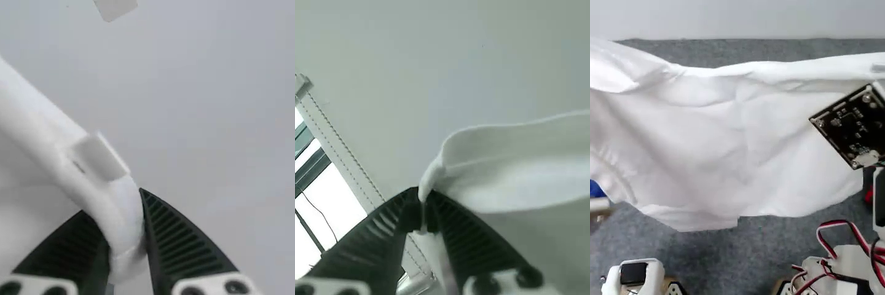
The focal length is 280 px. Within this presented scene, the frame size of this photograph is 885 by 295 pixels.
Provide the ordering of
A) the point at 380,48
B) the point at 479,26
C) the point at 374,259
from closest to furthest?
the point at 374,259 → the point at 479,26 → the point at 380,48

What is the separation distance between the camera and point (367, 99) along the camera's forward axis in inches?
20.20

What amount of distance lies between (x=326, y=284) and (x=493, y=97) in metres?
0.401

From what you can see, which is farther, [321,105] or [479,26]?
[321,105]

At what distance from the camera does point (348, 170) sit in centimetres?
52.1

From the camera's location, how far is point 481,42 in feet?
1.479

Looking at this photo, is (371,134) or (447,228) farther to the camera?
(371,134)

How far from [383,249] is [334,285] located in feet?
0.068

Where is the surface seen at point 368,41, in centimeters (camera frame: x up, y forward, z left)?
(19.6, 51.4, 13.6)

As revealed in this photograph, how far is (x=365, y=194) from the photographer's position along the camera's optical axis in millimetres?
507

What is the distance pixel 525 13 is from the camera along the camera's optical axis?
17.02 inches

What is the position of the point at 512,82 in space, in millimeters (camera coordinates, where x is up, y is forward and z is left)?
(101, 433, -108)

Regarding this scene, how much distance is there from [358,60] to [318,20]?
0.130m

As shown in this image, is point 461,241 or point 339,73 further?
point 339,73

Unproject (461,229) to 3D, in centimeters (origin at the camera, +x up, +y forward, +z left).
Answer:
(-3.0, 10.2, -0.7)

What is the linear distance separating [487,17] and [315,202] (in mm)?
1118

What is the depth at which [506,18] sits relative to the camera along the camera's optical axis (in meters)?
0.441

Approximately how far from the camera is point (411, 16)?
1.604 ft

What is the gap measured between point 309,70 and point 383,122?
0.198 meters

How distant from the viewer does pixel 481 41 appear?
17.75 inches

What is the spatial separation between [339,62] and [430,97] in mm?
204

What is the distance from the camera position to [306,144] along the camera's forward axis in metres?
1.091

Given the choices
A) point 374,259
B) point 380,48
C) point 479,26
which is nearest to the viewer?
point 374,259
